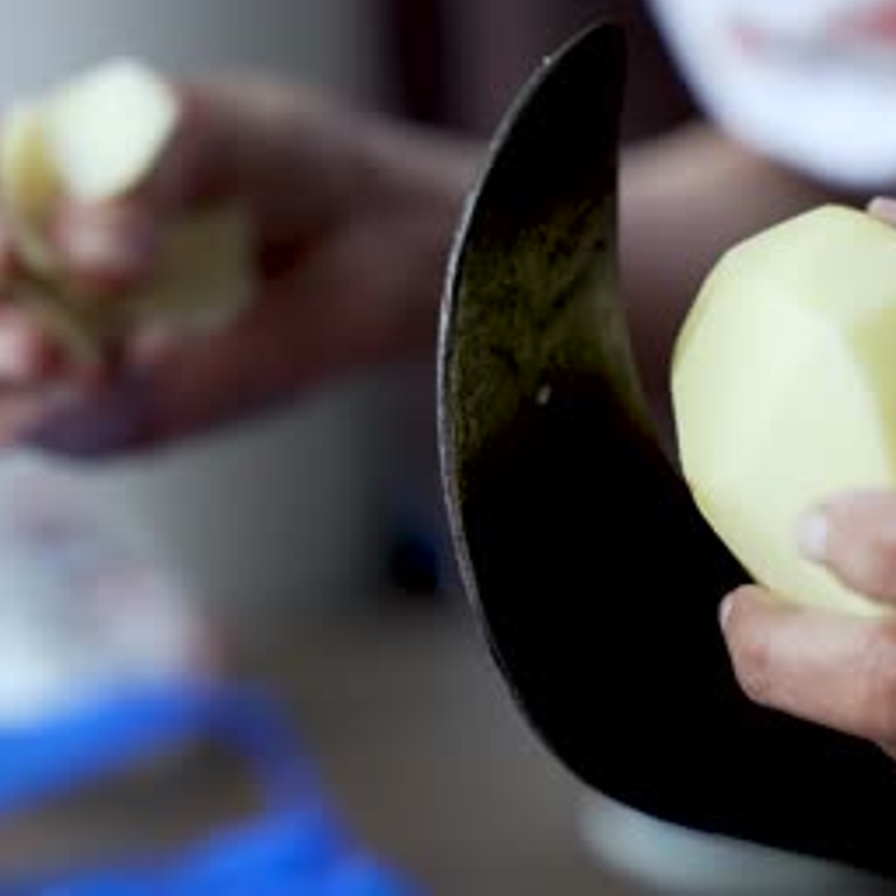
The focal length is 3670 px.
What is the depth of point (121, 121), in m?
1.01
